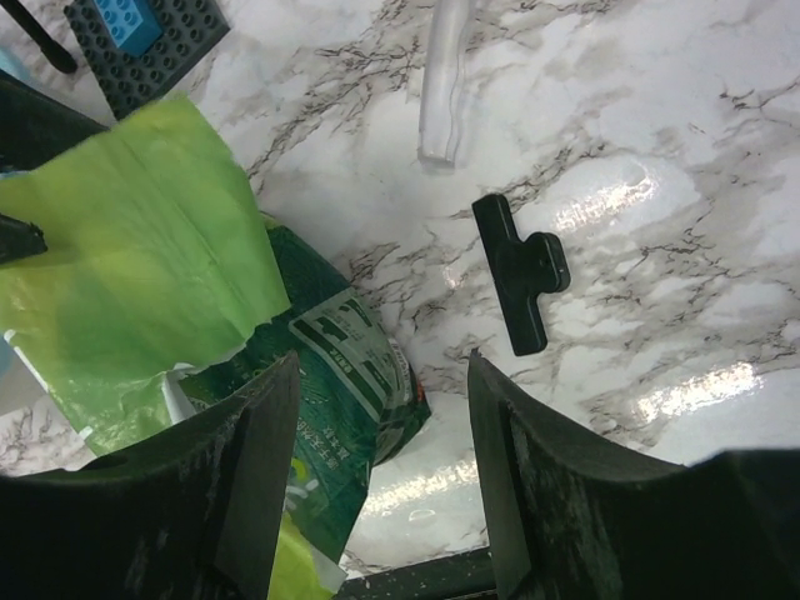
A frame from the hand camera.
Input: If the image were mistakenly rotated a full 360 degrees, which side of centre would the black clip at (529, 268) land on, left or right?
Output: right
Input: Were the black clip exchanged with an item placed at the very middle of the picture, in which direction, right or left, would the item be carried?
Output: right
